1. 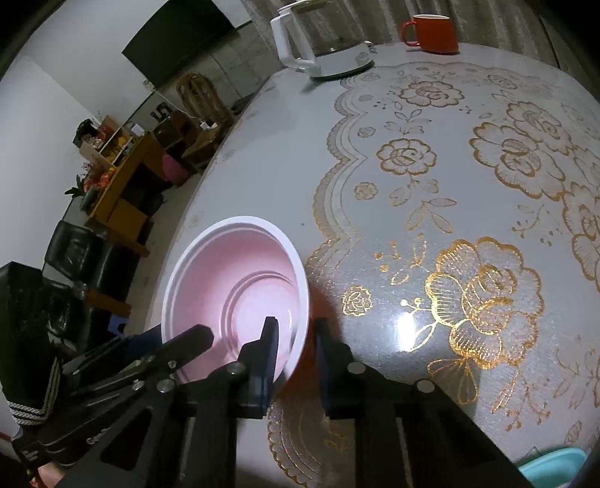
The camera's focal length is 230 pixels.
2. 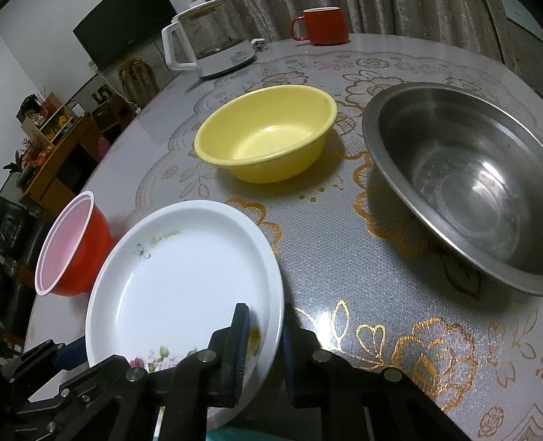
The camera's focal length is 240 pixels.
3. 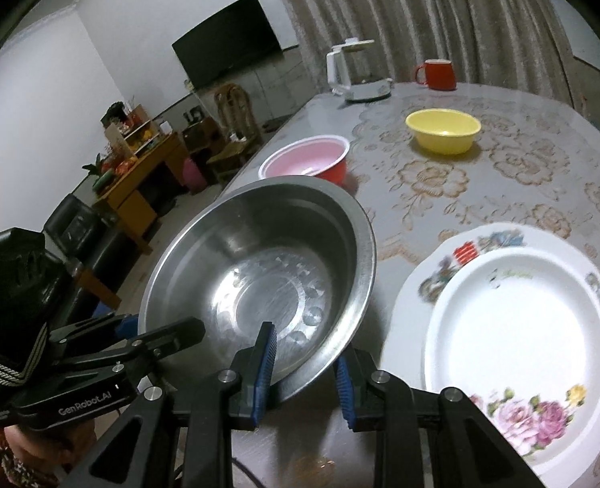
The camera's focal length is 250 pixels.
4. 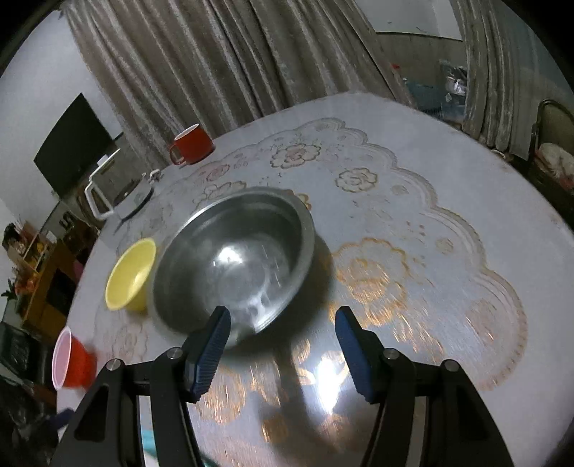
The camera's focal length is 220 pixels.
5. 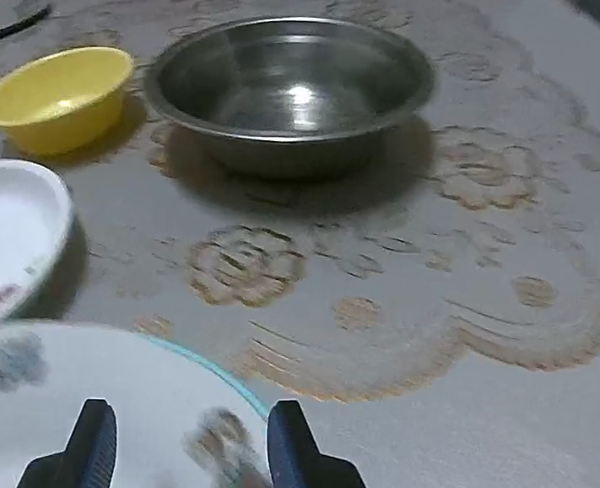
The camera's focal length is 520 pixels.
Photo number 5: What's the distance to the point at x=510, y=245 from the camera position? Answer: Roughly 0.269 m.
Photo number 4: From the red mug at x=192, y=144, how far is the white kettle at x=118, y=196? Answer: They're about 0.244 m apart.
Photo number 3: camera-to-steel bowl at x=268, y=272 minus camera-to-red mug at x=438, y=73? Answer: -0.285 m, approximately.
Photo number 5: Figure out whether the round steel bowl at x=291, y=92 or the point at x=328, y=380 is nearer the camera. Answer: The point at x=328, y=380 is closer to the camera.
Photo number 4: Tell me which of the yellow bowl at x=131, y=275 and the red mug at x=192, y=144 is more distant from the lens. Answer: It would be the red mug.
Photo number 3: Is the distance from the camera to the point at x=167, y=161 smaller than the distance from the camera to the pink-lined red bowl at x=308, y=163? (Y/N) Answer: N
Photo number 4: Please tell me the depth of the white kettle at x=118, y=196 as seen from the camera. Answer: I'd say 0.459 m.
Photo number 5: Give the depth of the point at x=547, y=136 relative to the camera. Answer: Somewhere near 0.347 m.
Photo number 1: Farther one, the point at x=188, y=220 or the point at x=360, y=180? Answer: That would be the point at x=188, y=220.
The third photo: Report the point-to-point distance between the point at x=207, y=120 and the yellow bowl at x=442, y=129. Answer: 2.392 m or so.
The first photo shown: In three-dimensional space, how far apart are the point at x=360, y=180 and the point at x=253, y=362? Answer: They're about 0.168 m apart.
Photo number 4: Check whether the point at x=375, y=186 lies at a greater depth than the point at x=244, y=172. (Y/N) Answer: N
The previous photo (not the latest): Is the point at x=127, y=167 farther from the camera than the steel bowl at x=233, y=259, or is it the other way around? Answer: The more distant is the point at x=127, y=167.
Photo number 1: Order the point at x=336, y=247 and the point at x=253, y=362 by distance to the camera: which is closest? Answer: Pretty sure it's the point at x=253, y=362.
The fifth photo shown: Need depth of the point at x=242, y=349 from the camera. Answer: 0.222 m from the camera.
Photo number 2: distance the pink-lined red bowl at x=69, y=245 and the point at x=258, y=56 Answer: Around 0.501 m.
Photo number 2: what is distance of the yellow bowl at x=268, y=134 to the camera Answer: Looks like 0.225 m.
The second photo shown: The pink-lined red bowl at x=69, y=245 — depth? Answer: About 0.199 m.
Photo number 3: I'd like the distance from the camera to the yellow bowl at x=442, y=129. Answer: About 0.324 m from the camera.
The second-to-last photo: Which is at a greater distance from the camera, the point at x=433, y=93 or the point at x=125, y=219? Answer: It's the point at x=433, y=93.
